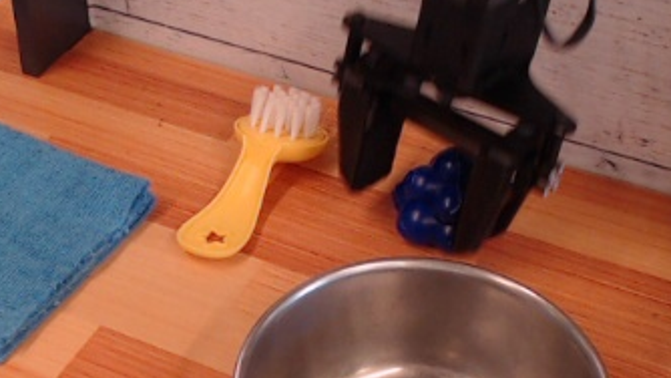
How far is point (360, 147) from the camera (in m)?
0.487
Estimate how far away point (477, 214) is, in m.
0.459
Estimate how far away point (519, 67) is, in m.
0.460
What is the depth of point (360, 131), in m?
0.480
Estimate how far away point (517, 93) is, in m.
0.445
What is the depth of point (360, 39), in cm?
47.7
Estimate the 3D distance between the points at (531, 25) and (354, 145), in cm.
8.3
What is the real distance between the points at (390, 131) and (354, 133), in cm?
2.3
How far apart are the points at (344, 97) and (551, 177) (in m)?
0.088
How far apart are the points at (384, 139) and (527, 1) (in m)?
0.087
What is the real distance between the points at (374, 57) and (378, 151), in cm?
4.2
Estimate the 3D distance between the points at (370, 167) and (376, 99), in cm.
3.8
